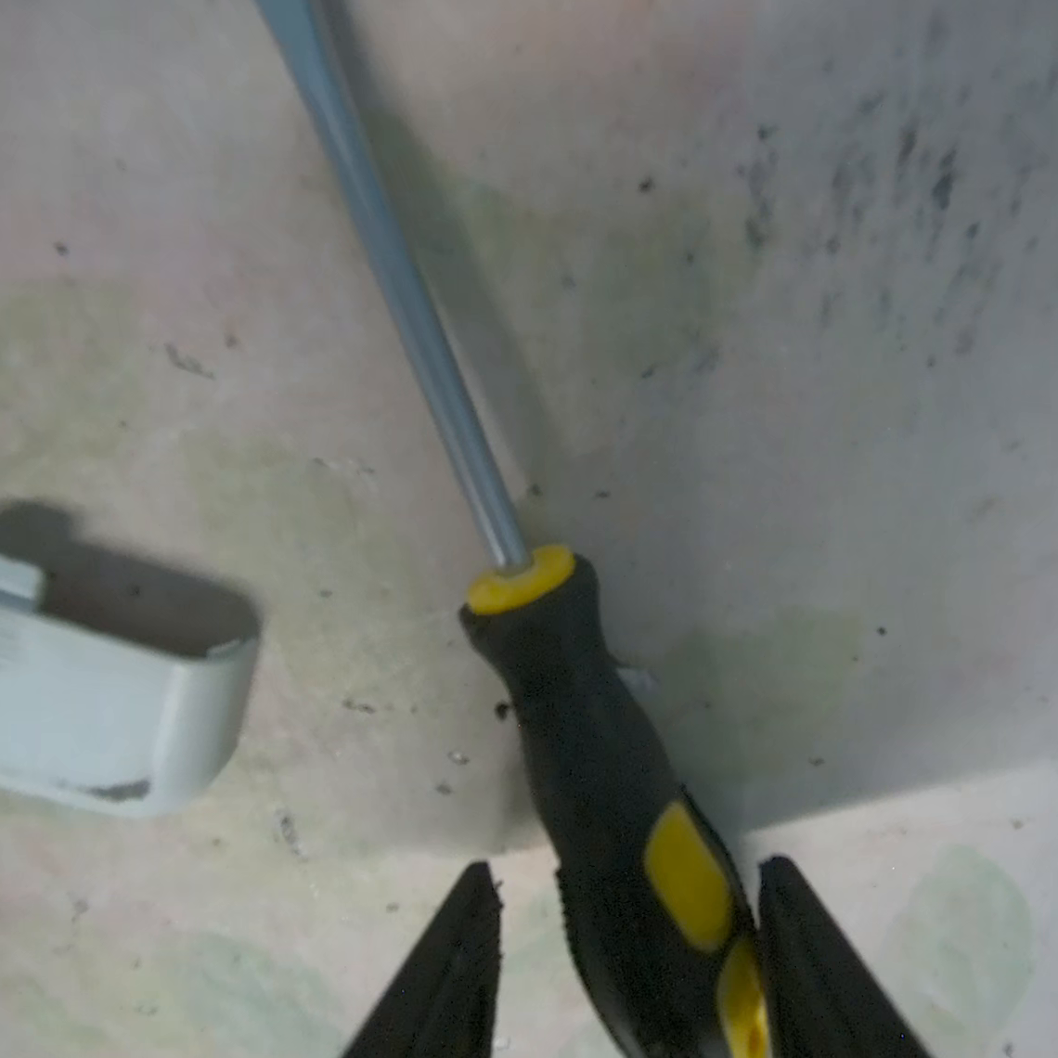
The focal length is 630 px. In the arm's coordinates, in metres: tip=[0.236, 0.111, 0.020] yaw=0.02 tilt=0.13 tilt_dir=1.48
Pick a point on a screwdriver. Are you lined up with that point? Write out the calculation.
Screwdriver: at (657, 912)
Where the gripper would land: (614, 894)
Offset right in the image ≈ 0.006 m
Offset up in the image ≈ 0.011 m (measured in the arm's xy plane; from this camera angle, the point appears below the landing spot)
Image right, in the arm's axes = (cos(yaw), sin(yaw)) = (cos(0.02), sin(0.02)) = (1.000, 0.020)
Image up, in the arm's axes = (-sin(yaw), cos(yaw)) = (-0.020, 1.000)
Move = offset right × image right + offset up × image up = 0.006 × (1.000, 0.020) + 0.011 × (-0.020, 1.000) = (0.006, 0.011) m
Target = tip + move = (0.236, 0.111) + (0.006, 0.011) = (0.242, 0.122) m
Distance to move = √(0.006² + 0.011²) = 0.013 m
Lined up (within 0.02 m)? 0.013 < 0.02, so yes
